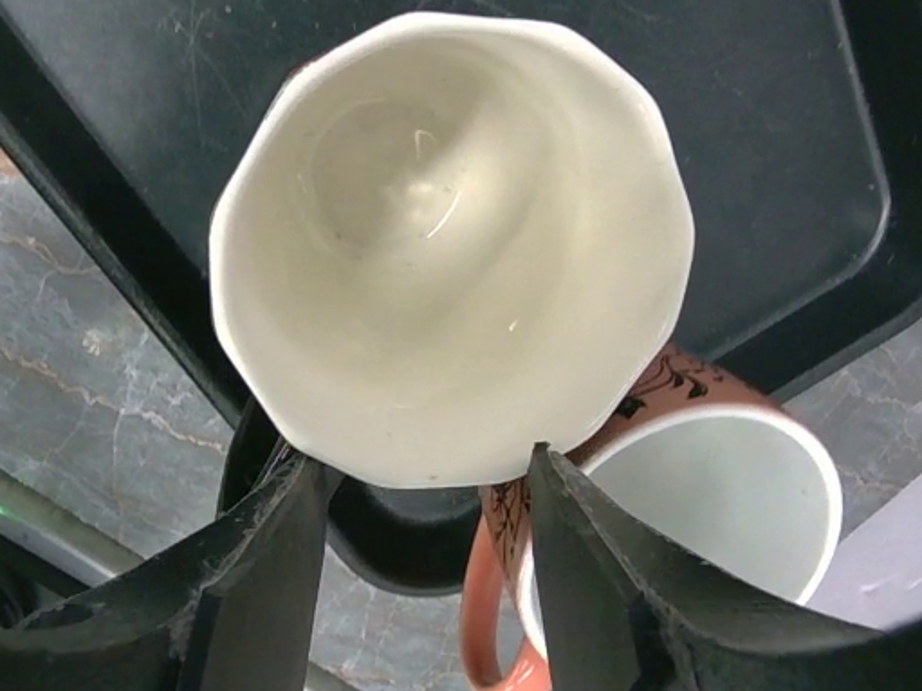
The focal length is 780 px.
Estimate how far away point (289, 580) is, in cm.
10.3
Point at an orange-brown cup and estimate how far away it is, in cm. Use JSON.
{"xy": [711, 486], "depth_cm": 20.4}
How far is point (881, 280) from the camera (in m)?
0.275
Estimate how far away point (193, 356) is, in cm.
22.1
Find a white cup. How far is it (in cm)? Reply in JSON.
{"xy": [450, 251], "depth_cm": 17.6}
